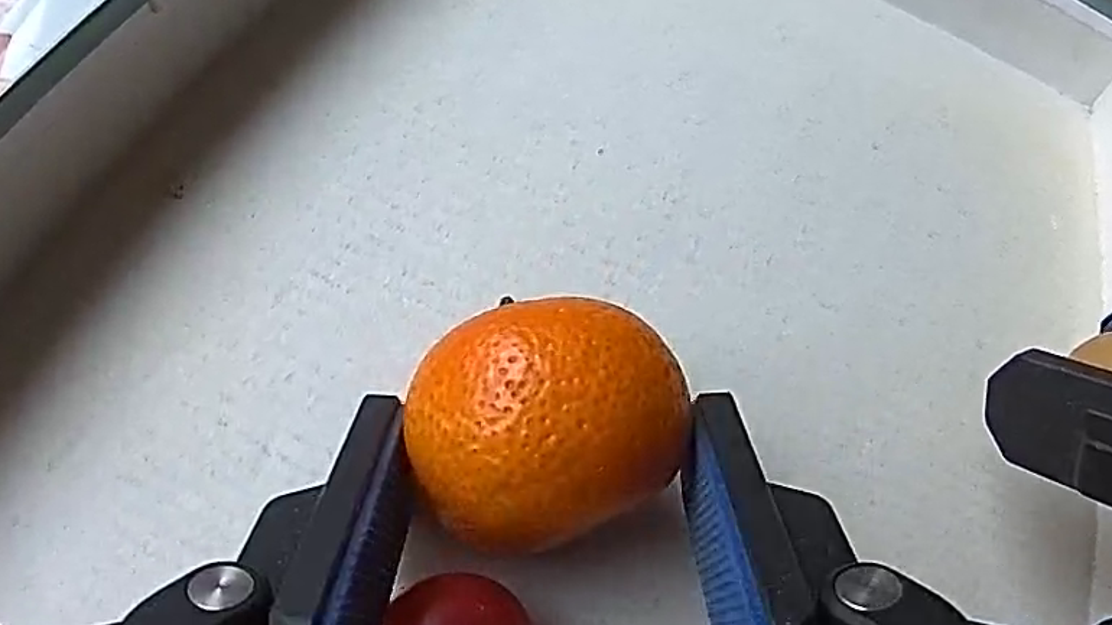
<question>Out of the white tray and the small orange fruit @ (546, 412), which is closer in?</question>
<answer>The small orange fruit is the nearer one.</answer>
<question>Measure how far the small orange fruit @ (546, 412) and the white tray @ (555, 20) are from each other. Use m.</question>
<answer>Somewhere around 0.120 m.</answer>
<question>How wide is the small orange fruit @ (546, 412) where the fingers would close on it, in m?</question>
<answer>I'd estimate 0.035 m.</answer>
